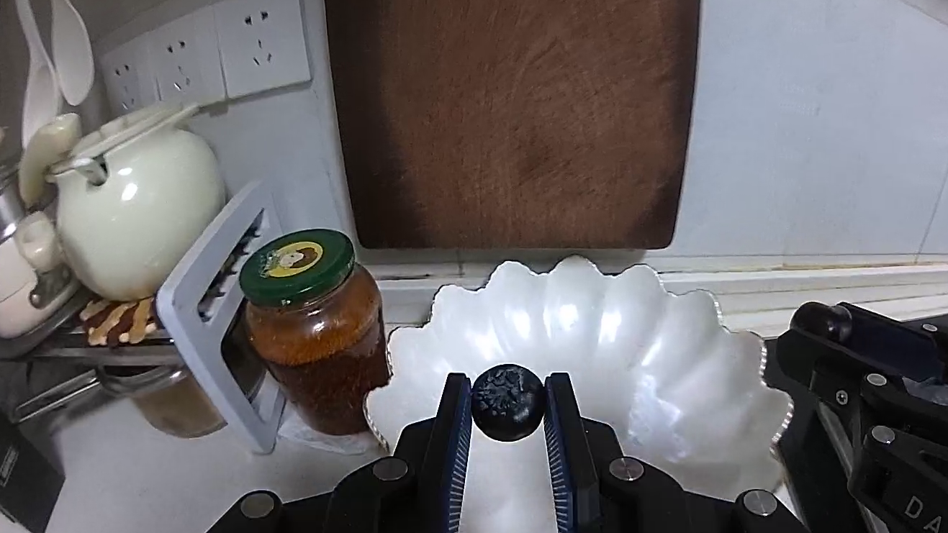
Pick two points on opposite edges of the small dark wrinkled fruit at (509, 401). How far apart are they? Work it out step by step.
Physical span ≈ 2.2 cm
Endpoints: (509, 364), (509, 442)
Span in the image = 442 - 364 = 78 px
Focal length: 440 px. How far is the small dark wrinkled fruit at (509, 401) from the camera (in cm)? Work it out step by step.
Distance from the camera = focal length * physical span / span in the image = 440 * 2.2 / 78 = 12.4 cm
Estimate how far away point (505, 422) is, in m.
0.112
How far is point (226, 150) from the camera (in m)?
0.340
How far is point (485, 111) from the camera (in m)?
0.300
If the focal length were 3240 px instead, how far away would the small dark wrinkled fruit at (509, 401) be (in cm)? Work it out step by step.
Distance from the camera = focal length * physical span / span in the image = 3240 * 2.2 / 78 = 91.4 cm
